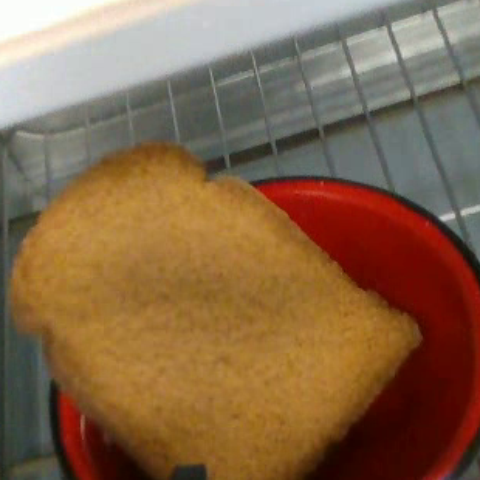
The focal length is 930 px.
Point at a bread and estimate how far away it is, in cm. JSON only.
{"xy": [203, 332], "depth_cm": 32.5}
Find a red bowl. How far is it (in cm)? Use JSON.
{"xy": [417, 437], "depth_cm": 31.9}
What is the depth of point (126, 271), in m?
0.327
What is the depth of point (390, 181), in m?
0.427
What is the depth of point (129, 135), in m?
0.491
